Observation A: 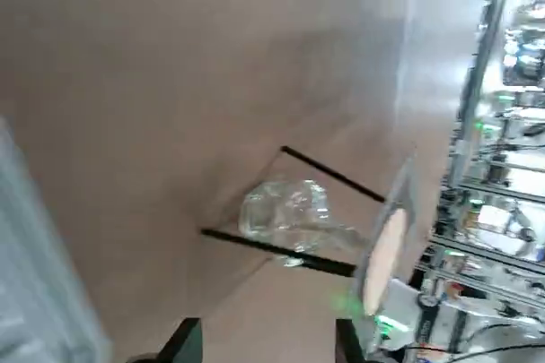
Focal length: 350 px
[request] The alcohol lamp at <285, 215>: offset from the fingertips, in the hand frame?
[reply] Go 0 cm right, 4 cm up and 14 cm forward.
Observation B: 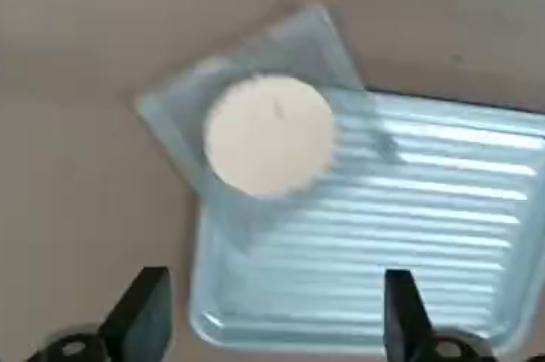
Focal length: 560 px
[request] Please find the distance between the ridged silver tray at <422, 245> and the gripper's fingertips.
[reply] The ridged silver tray at <422, 245> is 27 cm away.
